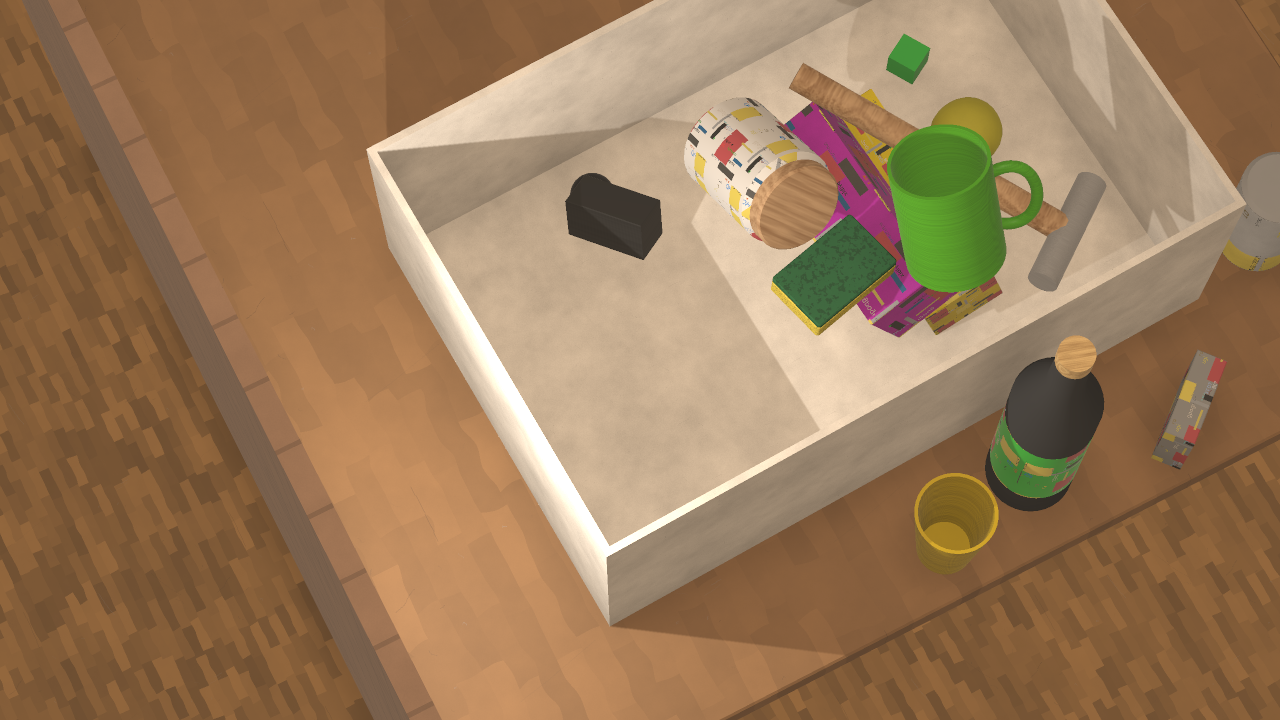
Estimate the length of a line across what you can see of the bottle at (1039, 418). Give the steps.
Actual span ≈ 7.3 cm
Opposite edges: (1006, 403), (1090, 441)
Span in pixels = sqrt((1090 - 1006)^2 + (441 - 403)^2) = 92 px
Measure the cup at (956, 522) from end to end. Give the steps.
Actual span ≈ 8.4 cm
Opposite edges: (956, 473), (956, 571)
Span in pixels = 571 - 473 = 98 px
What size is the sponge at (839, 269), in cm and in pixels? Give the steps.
Actual span ≈ 9.5 cm
Opposite edges: (791, 310), (875, 239)
Span in pixels = sqrt((875 - 791)^2 + (310 - 239)^2) = 110 px
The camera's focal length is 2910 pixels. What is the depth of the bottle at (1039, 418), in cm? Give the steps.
Depth = focal length * actual span / span in pixels = 2910 * 7.3 / 92 = 230.9 cm
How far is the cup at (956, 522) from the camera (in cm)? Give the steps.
Depth = focal length * actual span / span in pixels = 2910 * 8.4 / 98 = 249.4 cm
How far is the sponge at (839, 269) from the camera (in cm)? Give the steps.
Depth = focal length * actual span / span in pixels = 2910 * 9.5 / 110 = 251.3 cm
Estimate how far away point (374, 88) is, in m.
2.651
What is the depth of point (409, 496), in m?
2.522
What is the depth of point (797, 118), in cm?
249.3
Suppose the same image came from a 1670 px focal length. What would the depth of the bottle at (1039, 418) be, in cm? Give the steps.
Depth = focal length * actual span / span in pixels = 1670 * 7.3 / 92 = 132.5 cm
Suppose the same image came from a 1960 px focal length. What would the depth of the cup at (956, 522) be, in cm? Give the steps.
Depth = focal length * actual span / span in pixels = 1960 * 8.4 / 98 = 168.0 cm
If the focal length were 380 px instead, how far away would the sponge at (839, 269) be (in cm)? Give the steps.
Depth = focal length * actual span / span in pixels = 380 * 9.5 / 110 = 32.8 cm
